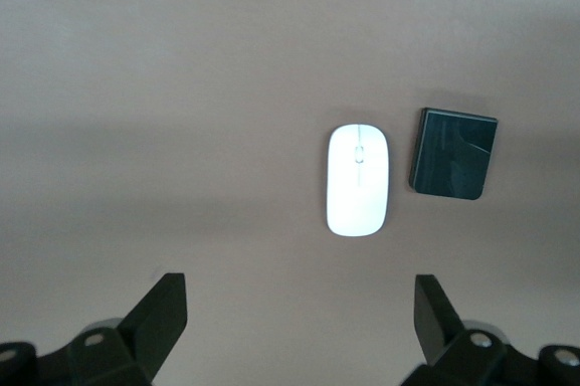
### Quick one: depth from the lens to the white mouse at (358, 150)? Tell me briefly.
Roughly 36.2 cm.

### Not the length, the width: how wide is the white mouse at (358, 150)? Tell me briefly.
The white mouse at (358, 150): about 5.7 cm.

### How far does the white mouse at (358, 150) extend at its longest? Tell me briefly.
Estimated 10.9 cm.

